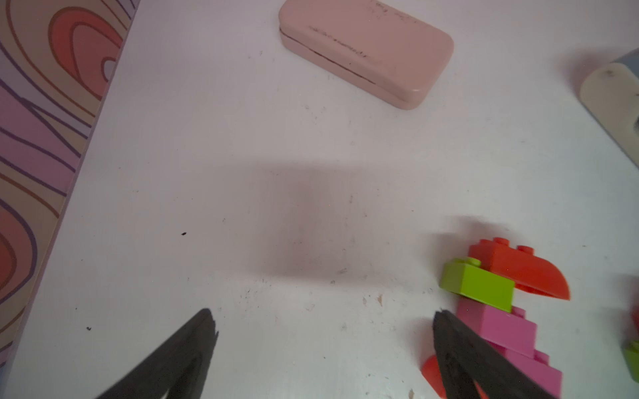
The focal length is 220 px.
<question>How far away is the lime green brick at x=467, y=280 from the hand's fingertips?</question>
<answer>Distance from the fingertips to the lime green brick at x=467, y=280: 0.109 meters.</answer>
